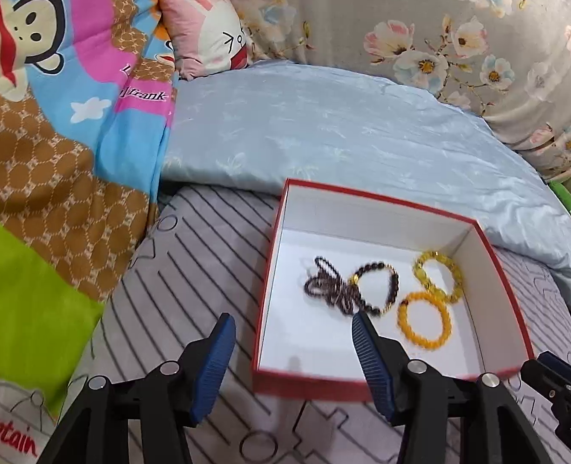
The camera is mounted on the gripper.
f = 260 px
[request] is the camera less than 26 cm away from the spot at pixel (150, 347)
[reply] Yes
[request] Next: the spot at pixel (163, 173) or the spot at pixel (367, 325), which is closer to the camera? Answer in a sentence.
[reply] The spot at pixel (367, 325) is nearer the lens.
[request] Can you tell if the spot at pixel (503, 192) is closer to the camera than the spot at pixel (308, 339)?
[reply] No
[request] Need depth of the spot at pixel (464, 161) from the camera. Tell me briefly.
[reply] About 47.7 cm from the camera.
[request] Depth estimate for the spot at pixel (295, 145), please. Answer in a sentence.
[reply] It's roughly 36.1 cm from the lens.
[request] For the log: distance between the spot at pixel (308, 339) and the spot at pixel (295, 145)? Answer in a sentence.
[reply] They're about 26.4 cm apart.
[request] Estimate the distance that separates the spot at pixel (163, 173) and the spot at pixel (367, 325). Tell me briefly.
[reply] roughly 29.8 cm
